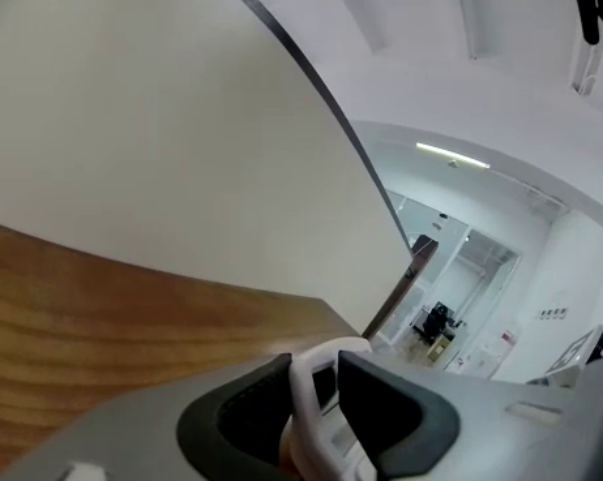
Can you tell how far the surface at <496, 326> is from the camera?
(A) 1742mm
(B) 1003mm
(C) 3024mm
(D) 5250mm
(A)
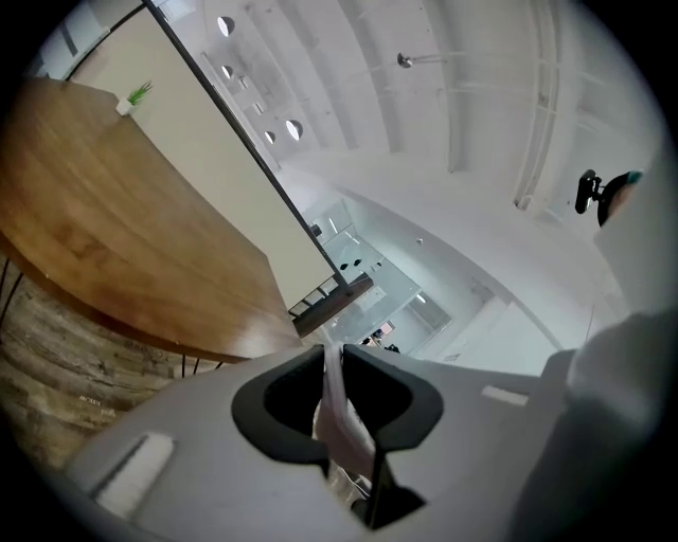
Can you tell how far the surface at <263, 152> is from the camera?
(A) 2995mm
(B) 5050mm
(B)
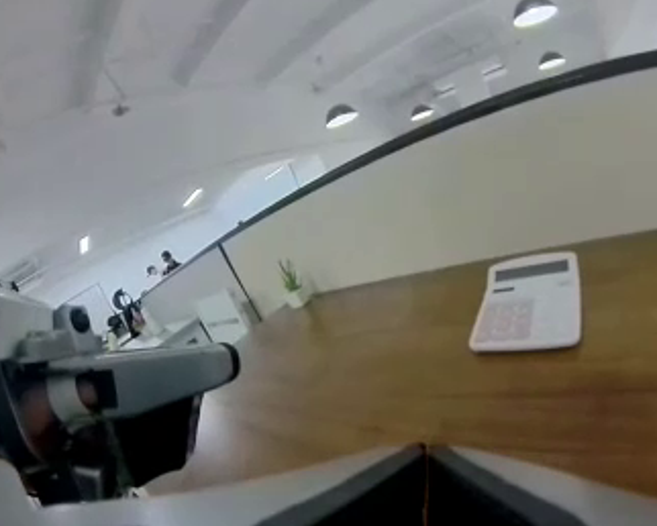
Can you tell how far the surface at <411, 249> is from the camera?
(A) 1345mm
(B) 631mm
(B)
